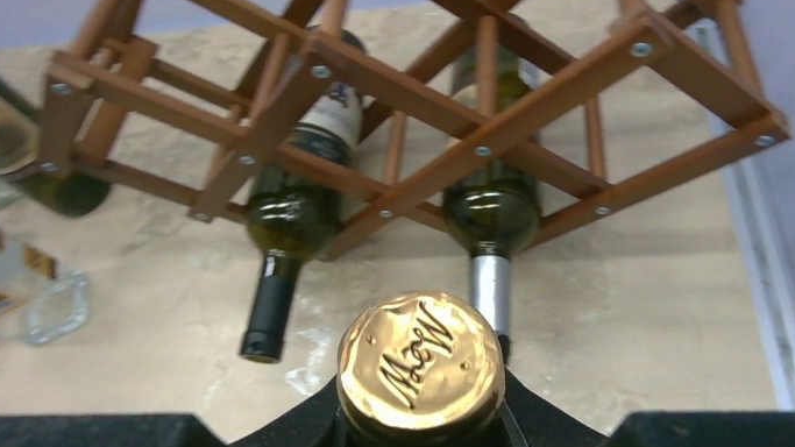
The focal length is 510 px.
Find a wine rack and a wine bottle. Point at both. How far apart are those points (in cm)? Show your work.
Wine rack: pixel (90, 57), depth ≈ 29.1 cm
Wine bottle: pixel (491, 203), depth ≈ 34.4 cm
Gap in the image plane ≈ 25.3 cm
Depth gap = 34.4 − 29.1 = 5.3 cm
Total distance = √(gap in the image plane² + depth gap²) = √(25.3² + 5.3²) = 25.8 cm
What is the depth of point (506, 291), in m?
0.333
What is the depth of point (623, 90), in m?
0.505
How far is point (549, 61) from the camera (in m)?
0.381
